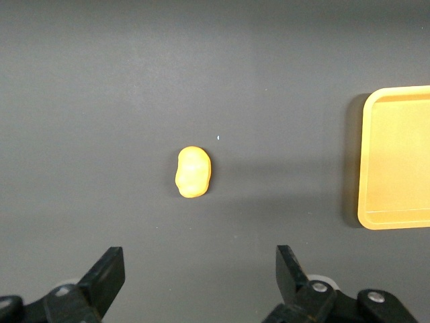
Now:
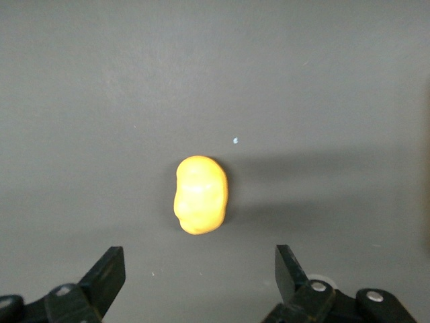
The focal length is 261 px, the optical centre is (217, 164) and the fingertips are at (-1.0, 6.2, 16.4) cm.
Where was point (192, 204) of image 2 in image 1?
[188, 177]
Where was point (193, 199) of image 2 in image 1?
[188, 174]
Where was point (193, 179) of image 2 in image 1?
[189, 161]
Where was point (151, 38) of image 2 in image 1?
[165, 67]
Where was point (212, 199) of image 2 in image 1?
[201, 175]
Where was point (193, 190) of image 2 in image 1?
[189, 168]
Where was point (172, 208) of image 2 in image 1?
[174, 180]
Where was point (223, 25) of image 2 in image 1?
[213, 61]
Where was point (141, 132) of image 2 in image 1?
[154, 128]
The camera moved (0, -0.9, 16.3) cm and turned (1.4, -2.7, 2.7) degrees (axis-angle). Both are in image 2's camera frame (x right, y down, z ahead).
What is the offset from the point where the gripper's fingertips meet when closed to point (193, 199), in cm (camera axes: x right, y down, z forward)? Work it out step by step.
In image 1: (188, 174)
Lens distortion: small
With the camera's turn undone = (188, 174) rotated by (-1.4, 2.7, -2.7) degrees = (201, 181)
Shift in y = 181 - 199 = -18 px
Pixels from centre = 181 - 164 = 17 px
Depth = (focal length * move down - pixels from centre * move ahead) / shift = (261 * (-0.9) - 17 * 16.3) / (-18) = (-234.9 - 277.1) / (-18) = -512 / (-18) = 28.4 cm
Right of the camera = (x - centre x) * depth / focal length = (193 - 217) * 28.4 / 261 = -2.6 cm
Down from the camera = (y - centre y) * depth / focal length = (199 - 164) * 28.4 / 261 = 3.8 cm
Offset = (right, down, depth) - fingertips = (-2.6, 3.8, 28.4) - (-1.0, 6.2, 16.4) = (-1.6, -2.4, 12.0) cm
Between the fingers? no
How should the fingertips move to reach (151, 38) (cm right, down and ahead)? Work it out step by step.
In image 1: (165, 67)
Lens distortion: small
With the camera's turn undone = (165, 67) rotated by (-1.4, 2.7, -2.7) degrees = (174, 77)
Shift in y = 77 - 38 = 39 px
Pixels from centre = 77 - 164 = -87 px
Depth = (focal length * move down - pixels from centre * move ahead) / shift = (261 * (-0.9) - (-87) * 16.3) / 39 = (-234.9 - (-1418.1)) / 39 = 1183.2 / 39 = 30.3 cm
Right of the camera = (x - centre x) * depth / focal length = (151 - 217) * 30.3 / 261 = -7.7 cm
Down from the camera = (y - centre y) * depth / focal length = (38 - 164) * 30.3 / 261 = -14.6 cm
Offset = (right, down, depth) - fingertips = (-7.7, -14.6, 30.3) - (-1.0, 6.2, 16.4) = (-6.7, -20.8, 13.9) cm
Between the fingers? no
